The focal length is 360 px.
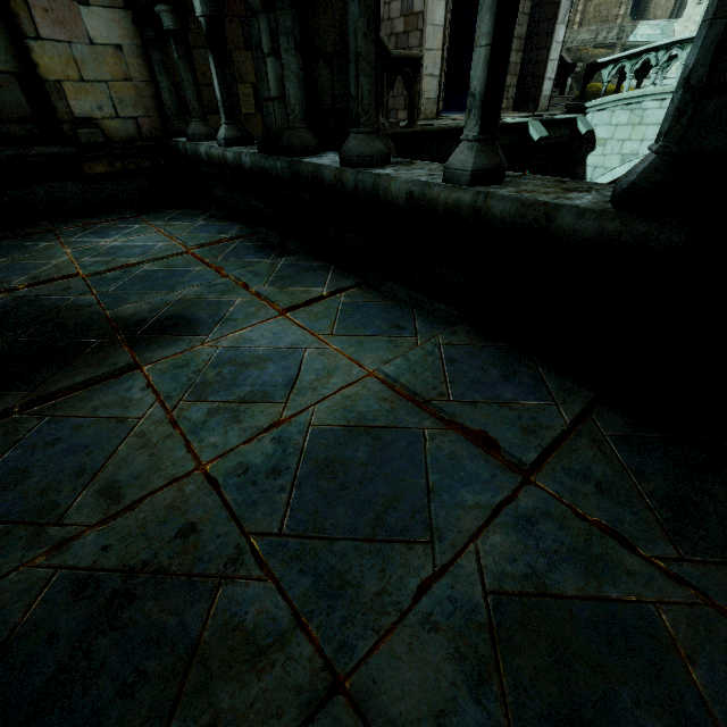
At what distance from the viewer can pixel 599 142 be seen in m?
12.8

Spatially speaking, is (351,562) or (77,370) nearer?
(351,562)

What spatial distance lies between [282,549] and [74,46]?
20.4ft

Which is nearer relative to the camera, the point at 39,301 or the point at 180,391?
the point at 180,391

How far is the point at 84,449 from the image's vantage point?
65.4 inches

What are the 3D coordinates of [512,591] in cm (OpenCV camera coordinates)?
(47, 72, 116)

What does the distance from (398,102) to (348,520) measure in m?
12.4

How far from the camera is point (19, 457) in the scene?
1.63 meters

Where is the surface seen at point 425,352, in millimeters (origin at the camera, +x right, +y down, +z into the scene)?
(371, -65, 2176)

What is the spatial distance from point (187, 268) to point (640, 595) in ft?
12.7

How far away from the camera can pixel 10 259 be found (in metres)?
3.63

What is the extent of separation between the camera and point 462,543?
50.4 inches

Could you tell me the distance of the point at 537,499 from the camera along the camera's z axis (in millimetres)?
1417

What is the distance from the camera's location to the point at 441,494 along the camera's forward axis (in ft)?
4.72

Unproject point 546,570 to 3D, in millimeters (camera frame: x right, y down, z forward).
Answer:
(607, 686, 1203)

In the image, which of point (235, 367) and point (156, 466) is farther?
point (235, 367)

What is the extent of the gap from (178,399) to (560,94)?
1992cm

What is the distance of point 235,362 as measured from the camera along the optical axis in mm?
2188

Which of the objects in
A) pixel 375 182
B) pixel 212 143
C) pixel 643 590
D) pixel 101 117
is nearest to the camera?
pixel 643 590

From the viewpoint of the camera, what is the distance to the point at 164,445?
5.48ft

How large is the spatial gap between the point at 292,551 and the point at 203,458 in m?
0.62

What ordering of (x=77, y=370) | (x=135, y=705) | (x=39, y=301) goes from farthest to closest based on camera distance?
1. (x=39, y=301)
2. (x=77, y=370)
3. (x=135, y=705)

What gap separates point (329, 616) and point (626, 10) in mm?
55666
